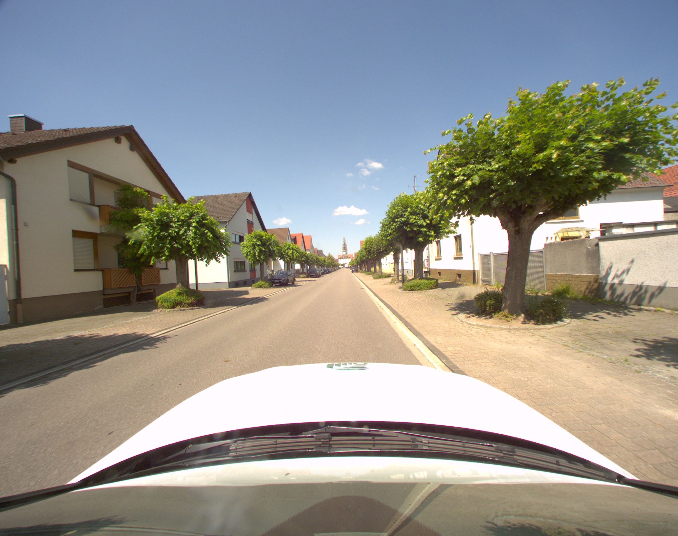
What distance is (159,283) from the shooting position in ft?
47.9

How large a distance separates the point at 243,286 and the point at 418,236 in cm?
1786

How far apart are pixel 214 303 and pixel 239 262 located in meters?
14.1

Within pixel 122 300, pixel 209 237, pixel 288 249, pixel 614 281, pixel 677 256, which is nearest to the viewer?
pixel 677 256

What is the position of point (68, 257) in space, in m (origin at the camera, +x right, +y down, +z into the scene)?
(-10.80, -0.36, 9.96)

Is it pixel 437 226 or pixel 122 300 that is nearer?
pixel 437 226

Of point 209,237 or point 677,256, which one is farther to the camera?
point 209,237

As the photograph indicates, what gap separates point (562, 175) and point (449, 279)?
14.2 metres

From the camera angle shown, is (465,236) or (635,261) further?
(465,236)

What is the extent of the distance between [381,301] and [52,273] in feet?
41.2

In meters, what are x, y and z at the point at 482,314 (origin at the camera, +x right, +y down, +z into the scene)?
(3.69, 1.27, 6.74)

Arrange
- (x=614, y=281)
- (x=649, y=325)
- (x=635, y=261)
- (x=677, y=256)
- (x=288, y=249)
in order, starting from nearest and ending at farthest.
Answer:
(x=649, y=325)
(x=677, y=256)
(x=635, y=261)
(x=614, y=281)
(x=288, y=249)

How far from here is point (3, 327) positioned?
7.70 metres

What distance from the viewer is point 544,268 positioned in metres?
9.29

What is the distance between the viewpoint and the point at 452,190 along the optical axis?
5289mm

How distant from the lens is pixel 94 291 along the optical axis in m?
11.0

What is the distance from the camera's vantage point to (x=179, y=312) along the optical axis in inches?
407

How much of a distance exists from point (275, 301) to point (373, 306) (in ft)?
17.4

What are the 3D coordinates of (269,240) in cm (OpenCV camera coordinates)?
(-677, -234, 2297)

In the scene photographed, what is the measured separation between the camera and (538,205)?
5.16 m

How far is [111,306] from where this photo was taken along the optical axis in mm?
11687

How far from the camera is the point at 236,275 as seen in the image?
2473 cm

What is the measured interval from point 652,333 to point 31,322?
641 inches
